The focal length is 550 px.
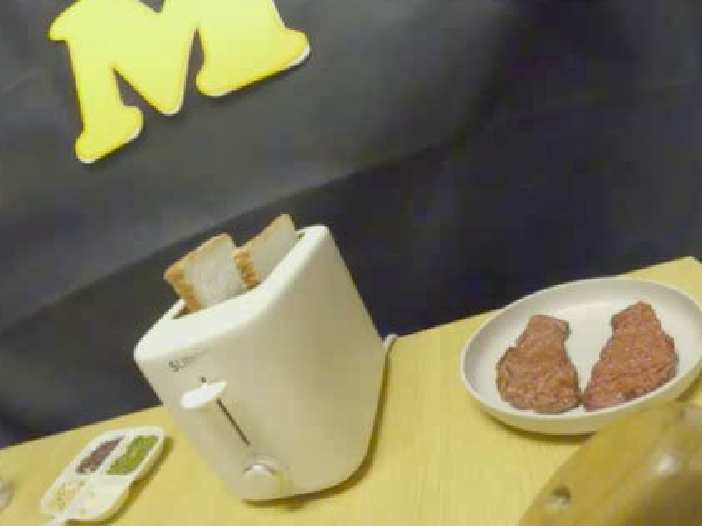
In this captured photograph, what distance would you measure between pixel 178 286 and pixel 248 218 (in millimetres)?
276

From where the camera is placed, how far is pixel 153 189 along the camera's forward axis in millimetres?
676

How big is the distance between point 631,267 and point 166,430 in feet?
2.013

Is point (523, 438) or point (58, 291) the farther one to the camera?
point (58, 291)

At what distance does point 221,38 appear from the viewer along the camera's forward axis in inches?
24.62

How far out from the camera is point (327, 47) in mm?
606

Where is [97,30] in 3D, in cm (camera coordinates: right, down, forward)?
(-39.1, -39.1, 63.9)

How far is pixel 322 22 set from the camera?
1.968 feet

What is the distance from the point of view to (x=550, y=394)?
0.340 m

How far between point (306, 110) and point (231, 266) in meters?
0.266

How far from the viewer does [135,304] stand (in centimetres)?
71.3

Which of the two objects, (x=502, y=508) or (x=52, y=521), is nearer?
(x=502, y=508)

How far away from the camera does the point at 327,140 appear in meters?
0.631

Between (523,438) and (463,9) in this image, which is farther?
(463,9)

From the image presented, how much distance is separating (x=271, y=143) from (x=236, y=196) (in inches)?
3.36

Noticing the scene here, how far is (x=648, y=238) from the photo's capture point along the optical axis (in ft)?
1.959

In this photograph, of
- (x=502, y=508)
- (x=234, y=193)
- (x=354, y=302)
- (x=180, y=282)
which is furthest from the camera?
(x=234, y=193)

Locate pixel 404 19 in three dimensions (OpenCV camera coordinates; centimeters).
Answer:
(4.3, -33.6, 58.3)

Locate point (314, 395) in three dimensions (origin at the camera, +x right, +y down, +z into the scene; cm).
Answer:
(-2.6, 9.8, 34.6)

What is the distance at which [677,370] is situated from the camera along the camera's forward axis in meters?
0.303

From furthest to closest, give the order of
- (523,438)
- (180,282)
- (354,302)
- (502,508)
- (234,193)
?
(234,193), (354,302), (180,282), (523,438), (502,508)

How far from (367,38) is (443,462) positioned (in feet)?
1.745

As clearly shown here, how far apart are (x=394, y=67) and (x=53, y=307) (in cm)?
61.1
